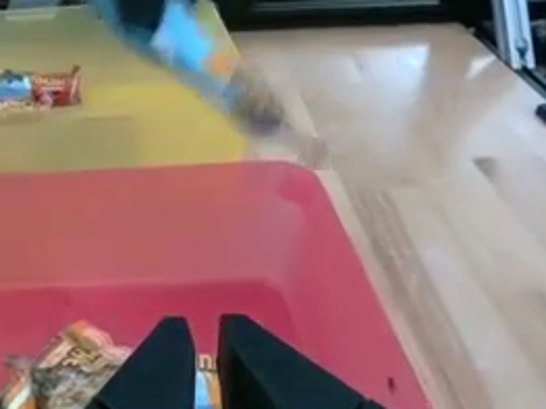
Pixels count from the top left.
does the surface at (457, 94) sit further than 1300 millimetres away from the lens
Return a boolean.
False
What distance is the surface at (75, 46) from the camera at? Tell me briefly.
Estimated at 537 millimetres.
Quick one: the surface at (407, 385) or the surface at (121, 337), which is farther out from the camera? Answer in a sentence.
The surface at (121, 337) is the more distant one.
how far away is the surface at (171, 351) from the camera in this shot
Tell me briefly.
Roughly 88 millimetres from the viewpoint.
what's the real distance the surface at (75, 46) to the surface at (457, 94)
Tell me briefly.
Roughly 308 millimetres in a straight line.
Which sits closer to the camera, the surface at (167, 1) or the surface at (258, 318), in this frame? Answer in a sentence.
It's the surface at (167, 1).
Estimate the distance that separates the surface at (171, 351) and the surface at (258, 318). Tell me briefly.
Just about 252 millimetres.
